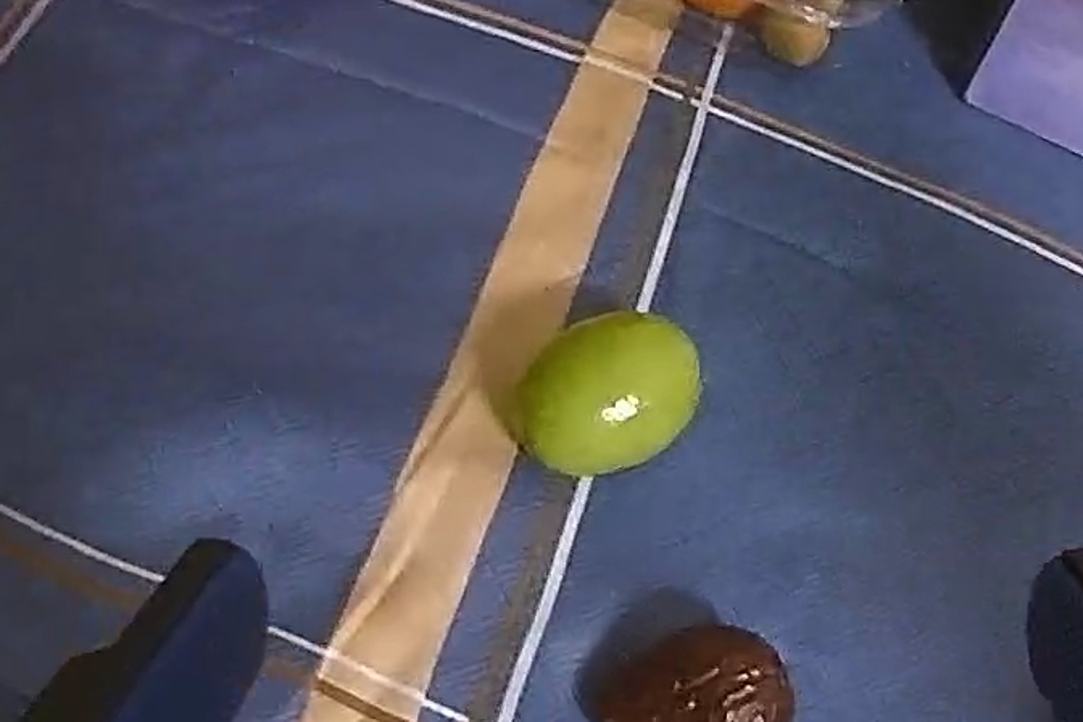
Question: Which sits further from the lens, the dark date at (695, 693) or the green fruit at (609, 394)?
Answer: green fruit

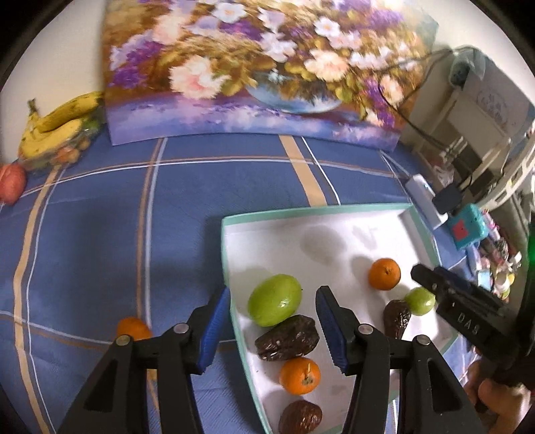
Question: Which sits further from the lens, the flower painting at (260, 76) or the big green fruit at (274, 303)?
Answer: flower painting

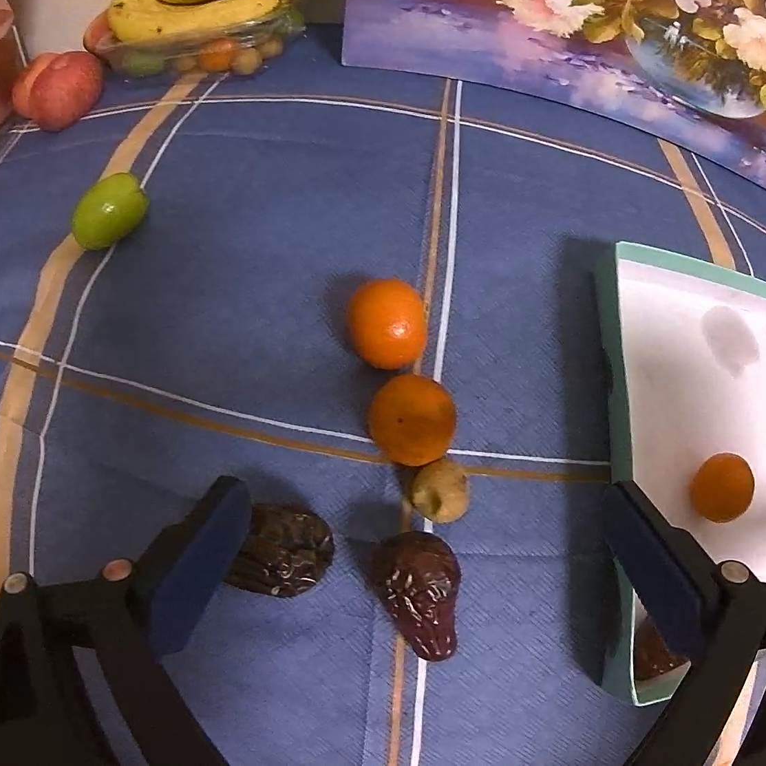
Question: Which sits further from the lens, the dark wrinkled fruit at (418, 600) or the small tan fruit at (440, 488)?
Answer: small tan fruit

